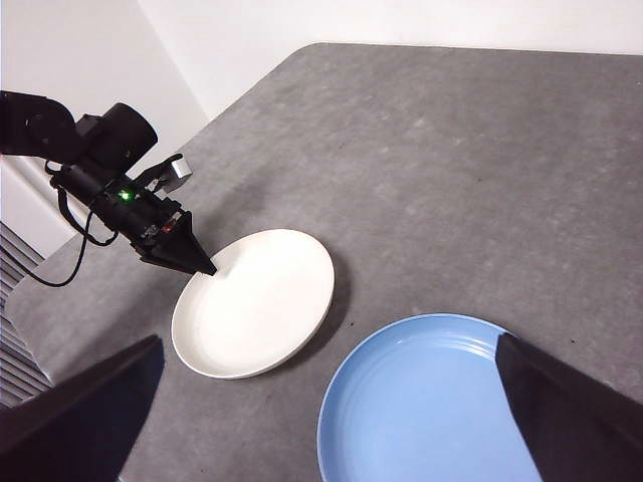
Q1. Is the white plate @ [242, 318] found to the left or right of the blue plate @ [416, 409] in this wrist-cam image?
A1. left

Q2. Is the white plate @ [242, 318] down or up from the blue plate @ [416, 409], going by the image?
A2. up

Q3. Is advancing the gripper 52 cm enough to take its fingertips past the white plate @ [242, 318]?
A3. Yes.

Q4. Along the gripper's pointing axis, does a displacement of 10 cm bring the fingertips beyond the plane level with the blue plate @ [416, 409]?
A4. No.

